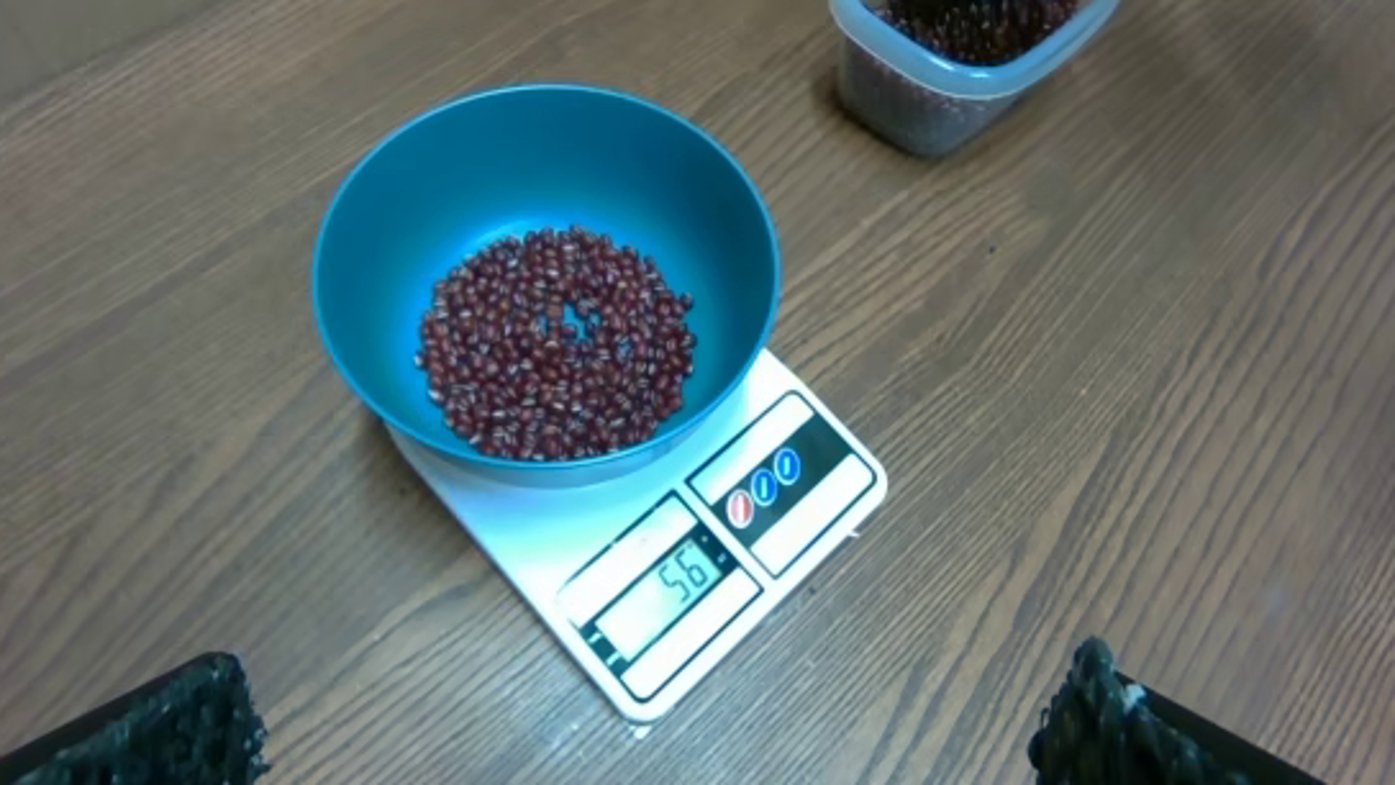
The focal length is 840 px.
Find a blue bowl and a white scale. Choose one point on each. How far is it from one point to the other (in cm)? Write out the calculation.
Blue bowl: at (534, 157), depth: about 35.8 cm
White scale: at (652, 557), depth: about 33.8 cm
Gap in the image plane: about 17.6 cm
Depth gap = 35.8 - 33.8 = 2.0 cm
Distance = sqrt(gap in the image plane^2 + depth gap^2) = sqrt(17.6^2 + 2.0^2) = 17.7 cm
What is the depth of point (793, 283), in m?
0.43
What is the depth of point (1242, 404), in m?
0.41
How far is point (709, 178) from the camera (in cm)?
33.7
